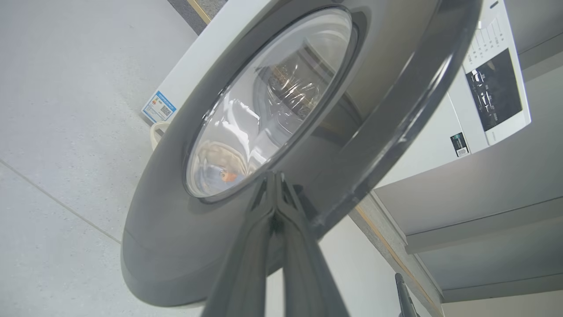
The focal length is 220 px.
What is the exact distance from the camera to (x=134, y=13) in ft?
2.893

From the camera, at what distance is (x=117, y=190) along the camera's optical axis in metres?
0.561

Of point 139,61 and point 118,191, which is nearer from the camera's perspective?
point 118,191

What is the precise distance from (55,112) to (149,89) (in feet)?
0.980

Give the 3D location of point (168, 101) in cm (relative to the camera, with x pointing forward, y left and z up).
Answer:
(62.4, 33.0, 15.2)

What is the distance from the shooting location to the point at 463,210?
177.5 centimetres

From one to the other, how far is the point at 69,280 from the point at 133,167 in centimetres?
29.5

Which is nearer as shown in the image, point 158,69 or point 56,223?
point 56,223

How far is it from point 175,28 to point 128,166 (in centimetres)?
78.8

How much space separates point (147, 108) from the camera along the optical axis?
0.665 m

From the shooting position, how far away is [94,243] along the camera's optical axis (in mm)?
477

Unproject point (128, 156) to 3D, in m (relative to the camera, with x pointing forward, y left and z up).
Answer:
(0.618, 0.445, -0.010)

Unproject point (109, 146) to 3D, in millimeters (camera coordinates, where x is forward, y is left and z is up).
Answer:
(590, 480, 20)

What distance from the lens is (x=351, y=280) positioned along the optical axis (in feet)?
4.122

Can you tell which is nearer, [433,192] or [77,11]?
[77,11]

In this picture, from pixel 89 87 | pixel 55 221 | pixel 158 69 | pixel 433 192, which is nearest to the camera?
pixel 55 221

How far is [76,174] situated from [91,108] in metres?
0.204

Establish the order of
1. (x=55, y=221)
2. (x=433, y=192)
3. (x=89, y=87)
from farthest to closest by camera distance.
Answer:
(x=433, y=192) → (x=89, y=87) → (x=55, y=221)

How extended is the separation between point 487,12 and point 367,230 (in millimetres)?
1570

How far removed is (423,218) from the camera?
196.2 cm

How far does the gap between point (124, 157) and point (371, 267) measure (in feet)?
5.436

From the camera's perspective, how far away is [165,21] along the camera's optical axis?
101.4cm

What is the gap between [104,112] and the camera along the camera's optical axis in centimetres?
61.9
